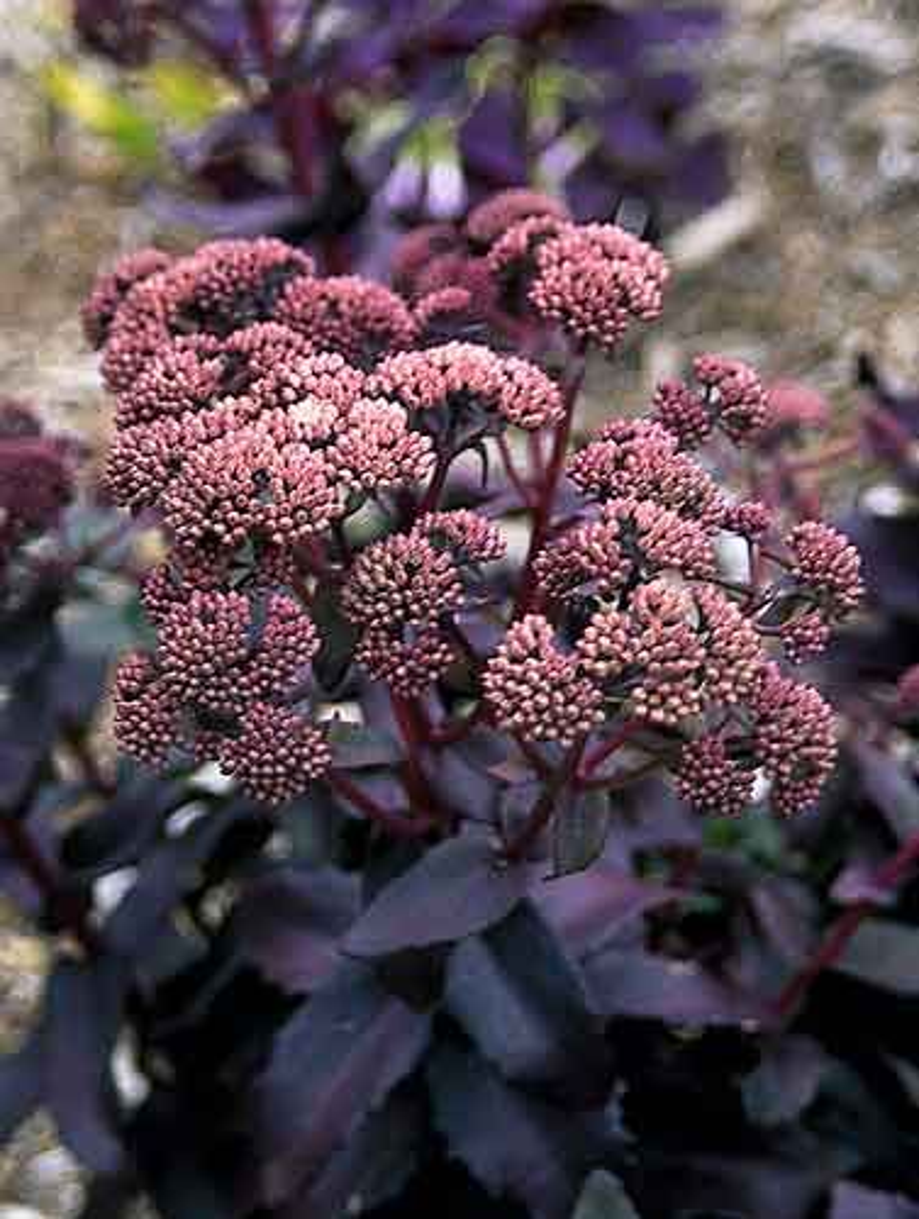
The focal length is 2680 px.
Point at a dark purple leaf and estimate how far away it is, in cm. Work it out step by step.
Pixel: (332, 1073)
Edges: (264, 1193), (383, 991)
Apparent span = sqrt((383 - 264)^2 + (1193 - 991)^2) = 234 px
True span ≈ 4.8 cm
Depth = focal length * true span / apparent span = 2680 * 4.8 / 234 = 55.0 cm
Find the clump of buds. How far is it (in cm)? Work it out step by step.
Pixel: (415, 513)
Edges: (108, 381), (832, 717)
Apparent span = sqrt((832 - 108)^2 + (717 - 381)^2) = 798 px
True span ≈ 13.5 cm
Depth = focal length * true span / apparent span = 2680 * 13.5 / 798 = 45.3 cm
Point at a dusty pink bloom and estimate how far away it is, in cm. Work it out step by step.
Pixel: (471, 383)
Edges: (379, 369), (559, 398)
Apparent span = sqrt((559 - 379)^2 + (398 - 369)^2) = 182 px
True span ≈ 3.1 cm
Depth = focal length * true span / apparent span = 2680 * 3.1 / 182 = 45.6 cm
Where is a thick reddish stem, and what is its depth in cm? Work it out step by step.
Pixel: (549, 486)
Edges: (518, 618), (581, 352)
Apparent span = sqrt((581 - 518)^2 + (618 - 352)^2) = 273 px
True span ≈ 5.1 cm
Depth = focal length * true span / apparent span = 2680 * 5.1 / 273 = 50.1 cm
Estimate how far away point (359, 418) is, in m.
0.440
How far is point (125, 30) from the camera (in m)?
0.724
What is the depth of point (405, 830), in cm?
52.0
